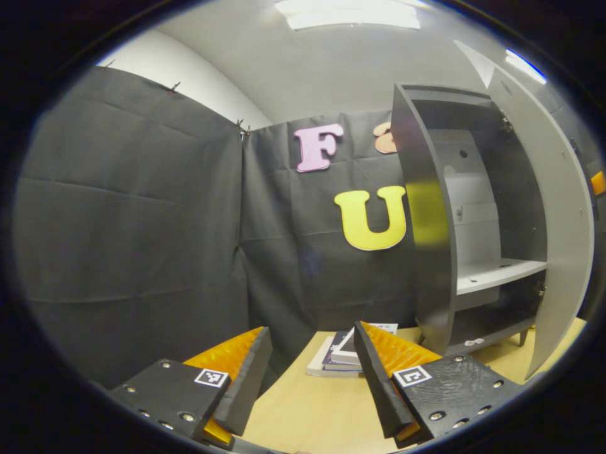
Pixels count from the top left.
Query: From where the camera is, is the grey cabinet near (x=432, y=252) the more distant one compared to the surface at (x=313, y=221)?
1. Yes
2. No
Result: 2. No
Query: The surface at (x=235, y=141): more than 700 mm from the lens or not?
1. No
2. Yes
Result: 1. No
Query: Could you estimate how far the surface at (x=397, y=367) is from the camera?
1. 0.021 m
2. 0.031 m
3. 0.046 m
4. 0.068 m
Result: 4. 0.068 m
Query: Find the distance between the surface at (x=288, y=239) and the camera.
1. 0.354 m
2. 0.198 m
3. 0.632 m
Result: 1. 0.354 m
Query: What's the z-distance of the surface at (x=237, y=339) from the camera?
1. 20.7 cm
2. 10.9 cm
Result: 2. 10.9 cm
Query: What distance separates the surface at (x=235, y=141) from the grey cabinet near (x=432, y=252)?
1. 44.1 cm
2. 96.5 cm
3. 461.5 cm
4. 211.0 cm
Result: 1. 44.1 cm
